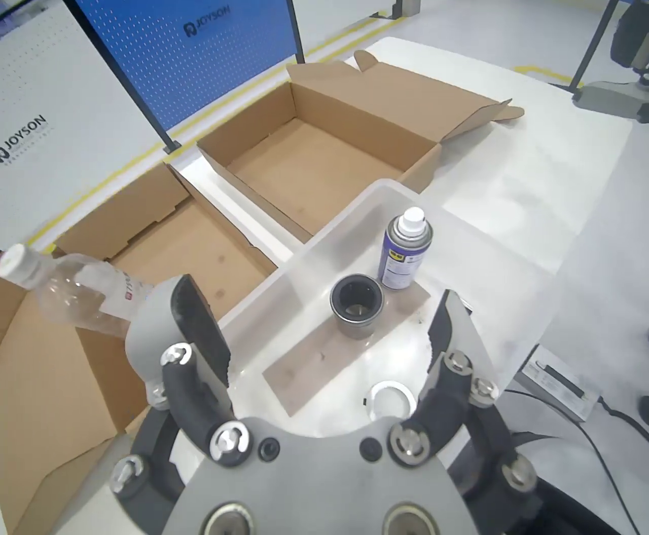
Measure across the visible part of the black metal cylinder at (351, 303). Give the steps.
Physical size ≈ 4.9 cm
Edges: (330, 295), (378, 314)
Size in the image = sqrt((378 - 330)^2 + (314 - 295)^2) = 52 px
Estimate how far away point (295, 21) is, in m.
1.93
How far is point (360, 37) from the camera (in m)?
2.24
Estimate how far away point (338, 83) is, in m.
0.45
